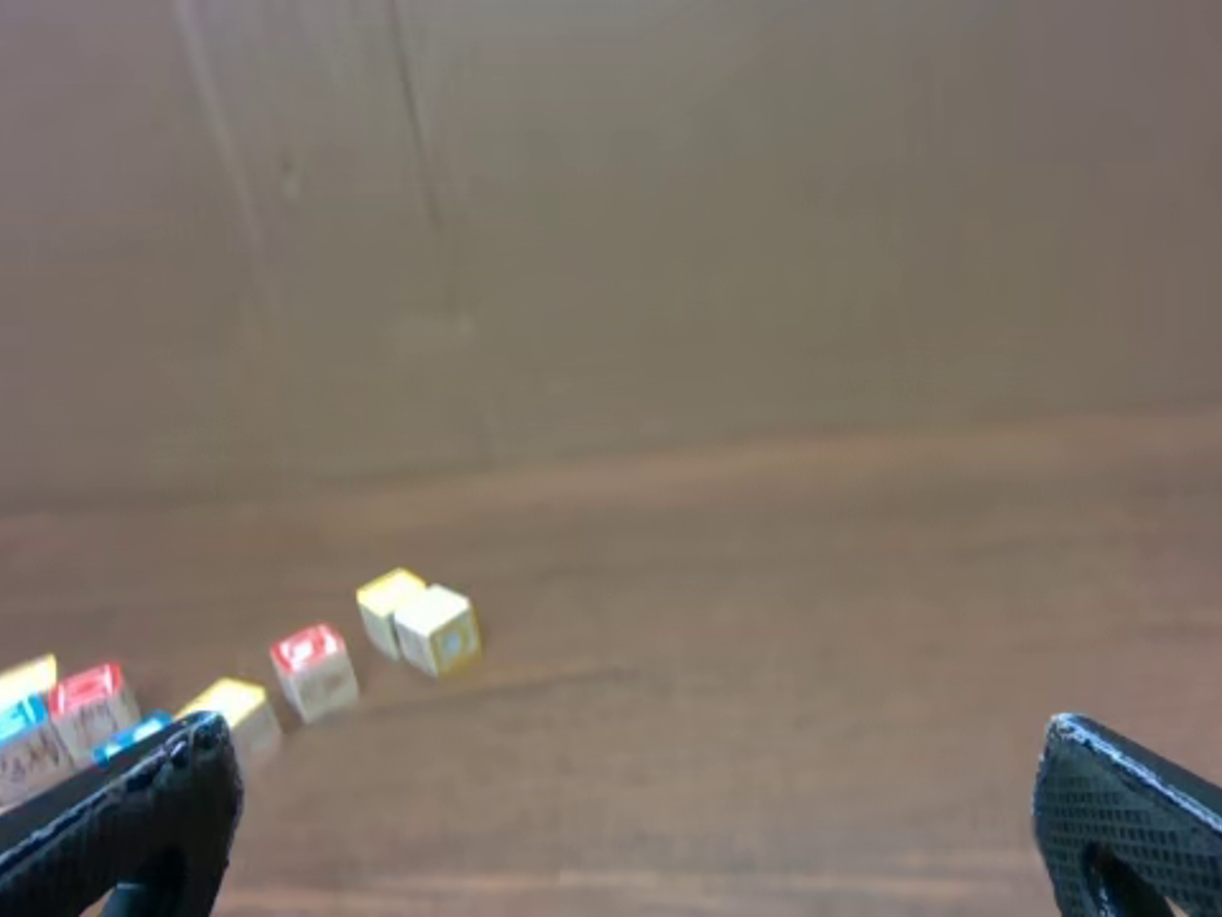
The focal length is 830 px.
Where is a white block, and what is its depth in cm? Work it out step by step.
Position in the image: (309, 658)
Edge pixels: (298, 632), (333, 711)
Apparent size = √((333 − 298)² + (711 − 632)²) = 86 px
Real size ≈ 4.3 cm
Distance = focal length × real size / apparent size = 830 × 4.3 / 86 = 41.5 cm
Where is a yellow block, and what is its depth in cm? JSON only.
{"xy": [24, 678], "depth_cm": 41.8}
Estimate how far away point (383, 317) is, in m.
0.617
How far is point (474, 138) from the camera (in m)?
0.562
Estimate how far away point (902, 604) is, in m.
0.426
